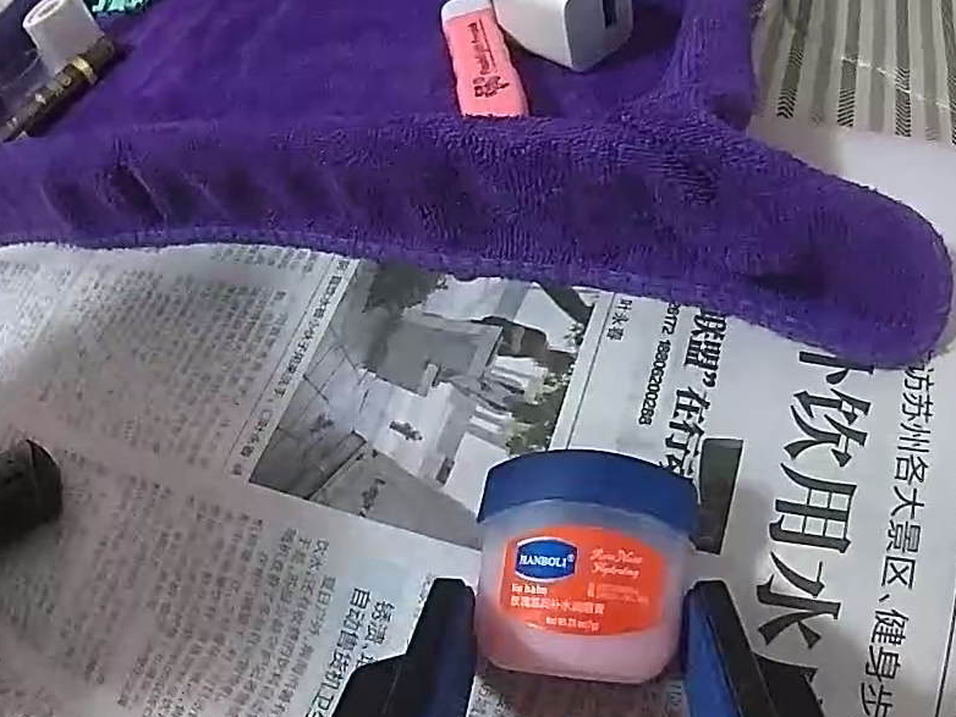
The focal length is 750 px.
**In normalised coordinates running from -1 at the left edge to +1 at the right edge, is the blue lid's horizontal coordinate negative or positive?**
positive

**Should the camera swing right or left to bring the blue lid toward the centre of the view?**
right

